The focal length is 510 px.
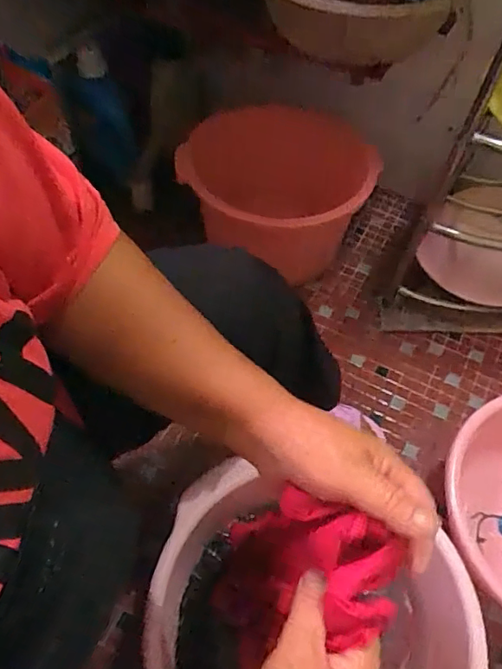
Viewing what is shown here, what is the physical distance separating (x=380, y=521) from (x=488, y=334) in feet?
2.647

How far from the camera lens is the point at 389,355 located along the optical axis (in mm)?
984

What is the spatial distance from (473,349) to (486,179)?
320 millimetres

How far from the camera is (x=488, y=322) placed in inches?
40.63

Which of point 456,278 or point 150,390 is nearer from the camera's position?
point 150,390

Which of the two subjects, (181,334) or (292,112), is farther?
(292,112)

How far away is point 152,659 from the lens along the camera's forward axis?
546mm

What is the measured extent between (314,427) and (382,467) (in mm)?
49

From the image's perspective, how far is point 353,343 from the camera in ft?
3.303

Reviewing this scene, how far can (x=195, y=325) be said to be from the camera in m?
0.363

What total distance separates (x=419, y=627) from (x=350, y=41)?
2.596 feet

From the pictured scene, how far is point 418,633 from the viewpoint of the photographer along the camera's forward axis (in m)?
0.647

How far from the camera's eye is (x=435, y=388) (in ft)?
3.134

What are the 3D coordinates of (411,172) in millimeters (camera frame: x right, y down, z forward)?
(347, -351, 1113)

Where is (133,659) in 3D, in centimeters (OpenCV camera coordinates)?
(-16.1, 44.6, 70.5)

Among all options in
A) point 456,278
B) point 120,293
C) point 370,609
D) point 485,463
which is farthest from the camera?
point 456,278

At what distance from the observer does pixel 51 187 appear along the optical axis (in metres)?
0.304

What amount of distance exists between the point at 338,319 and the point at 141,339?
721 millimetres

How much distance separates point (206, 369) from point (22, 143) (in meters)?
0.172

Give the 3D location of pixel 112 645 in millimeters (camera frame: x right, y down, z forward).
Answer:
(-193, 431, 714)

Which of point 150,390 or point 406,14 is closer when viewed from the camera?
point 150,390

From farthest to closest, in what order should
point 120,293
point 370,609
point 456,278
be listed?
1. point 456,278
2. point 120,293
3. point 370,609

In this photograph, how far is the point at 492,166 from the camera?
0.922 metres
